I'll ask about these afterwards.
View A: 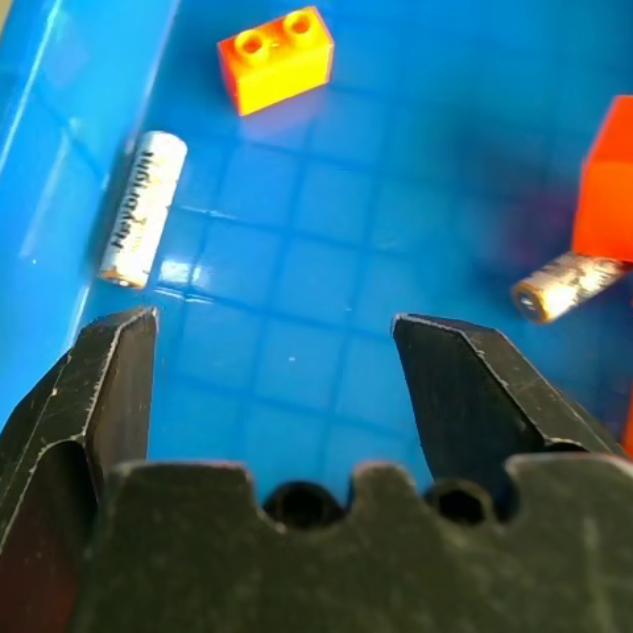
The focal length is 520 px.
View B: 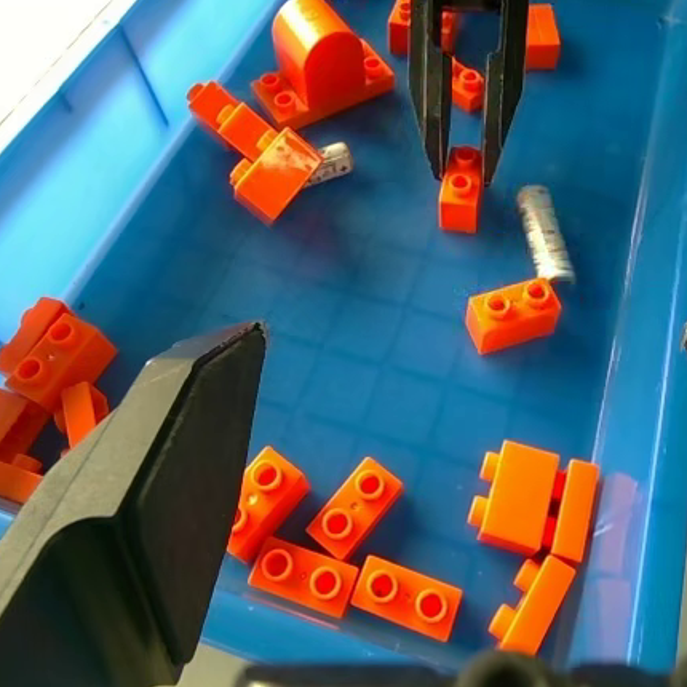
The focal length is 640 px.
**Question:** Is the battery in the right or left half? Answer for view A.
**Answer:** left

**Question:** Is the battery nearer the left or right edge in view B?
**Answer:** right

